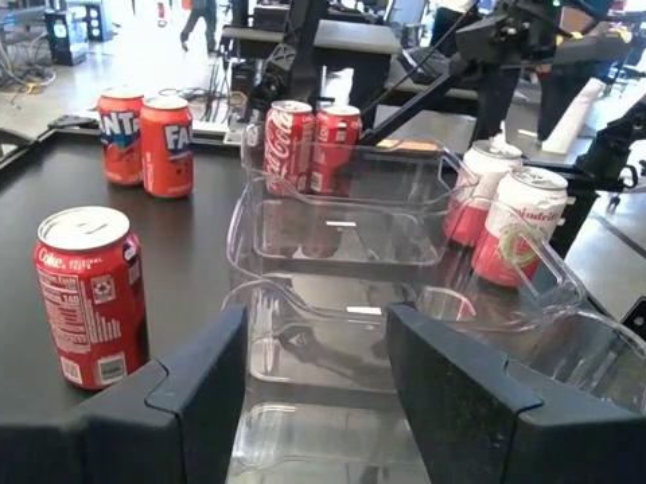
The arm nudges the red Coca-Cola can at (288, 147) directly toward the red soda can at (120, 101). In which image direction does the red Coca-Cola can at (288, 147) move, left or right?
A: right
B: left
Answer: B
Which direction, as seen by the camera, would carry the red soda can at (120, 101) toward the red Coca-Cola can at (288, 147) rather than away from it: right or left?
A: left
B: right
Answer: B
